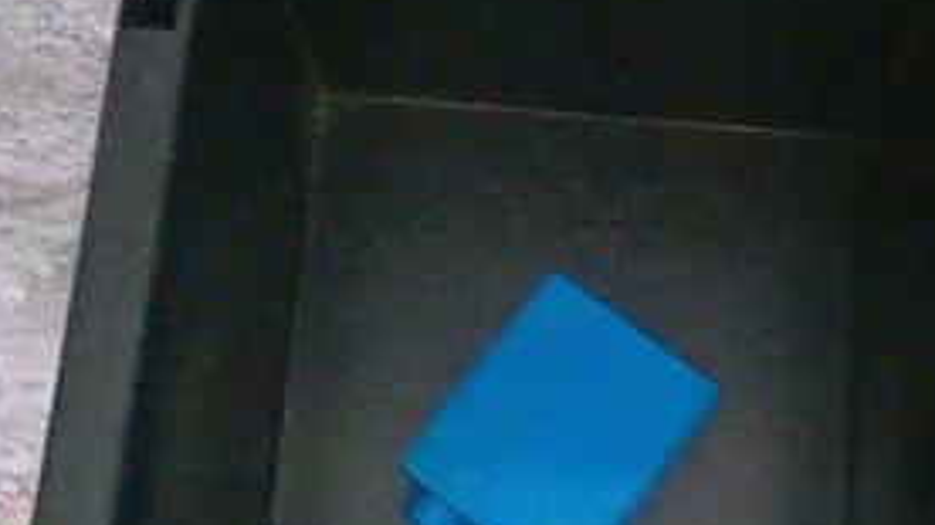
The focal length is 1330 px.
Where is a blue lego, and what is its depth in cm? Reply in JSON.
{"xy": [577, 414], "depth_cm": 19.9}
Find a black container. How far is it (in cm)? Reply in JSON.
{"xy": [455, 49], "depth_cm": 22.3}
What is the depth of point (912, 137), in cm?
20.8
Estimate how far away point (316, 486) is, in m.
0.225
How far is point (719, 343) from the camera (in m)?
0.236
